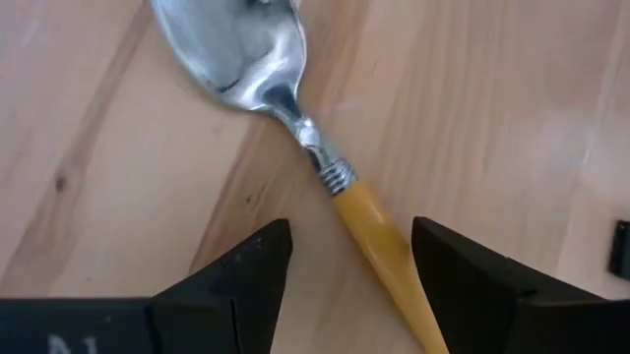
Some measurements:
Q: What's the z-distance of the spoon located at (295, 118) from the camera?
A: 100 millimetres
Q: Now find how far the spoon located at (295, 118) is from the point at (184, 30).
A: 43 millimetres
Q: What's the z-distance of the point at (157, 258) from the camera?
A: 92 millimetres
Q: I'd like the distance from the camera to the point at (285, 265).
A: 102 millimetres
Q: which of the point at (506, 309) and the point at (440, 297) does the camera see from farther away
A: the point at (440, 297)
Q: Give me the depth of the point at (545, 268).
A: 126 millimetres
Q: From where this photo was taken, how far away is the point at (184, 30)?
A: 96 millimetres
